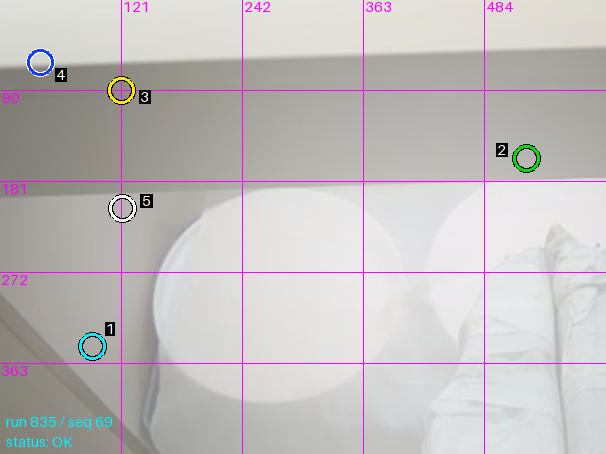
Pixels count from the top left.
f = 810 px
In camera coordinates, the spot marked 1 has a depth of 29 inches.
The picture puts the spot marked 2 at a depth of 17 inches.
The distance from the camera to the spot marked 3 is 16 inches.
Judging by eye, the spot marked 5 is 32 inches from the camera.
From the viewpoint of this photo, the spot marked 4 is 16 inches away.
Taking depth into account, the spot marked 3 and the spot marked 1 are 14 inches apart.
